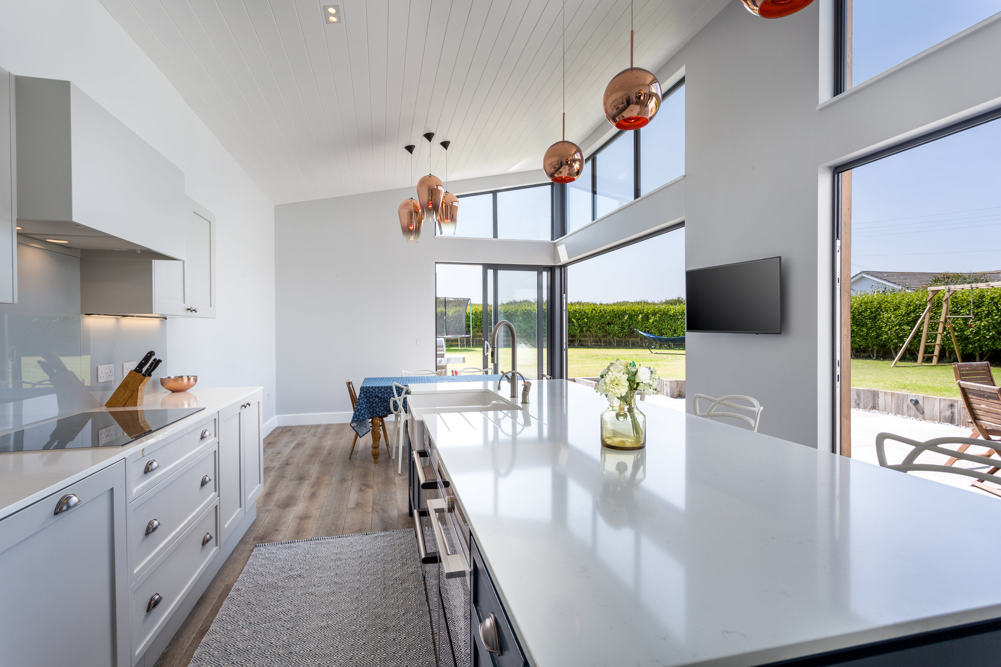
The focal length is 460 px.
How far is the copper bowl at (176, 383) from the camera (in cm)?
269.5
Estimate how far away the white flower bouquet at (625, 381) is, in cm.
137.9
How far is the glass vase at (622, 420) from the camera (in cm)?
143.5
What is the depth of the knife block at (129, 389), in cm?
233.4
